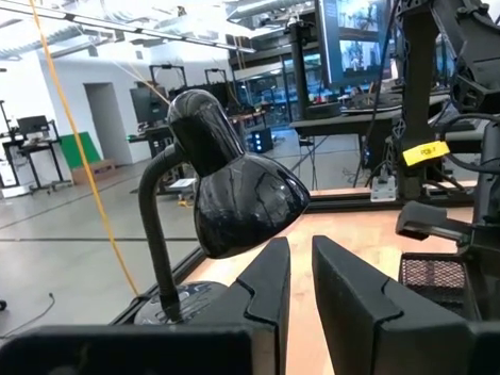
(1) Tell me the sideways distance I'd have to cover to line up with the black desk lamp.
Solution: 23 mm to the left
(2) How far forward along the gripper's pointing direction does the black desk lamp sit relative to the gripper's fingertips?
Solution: About 216 mm
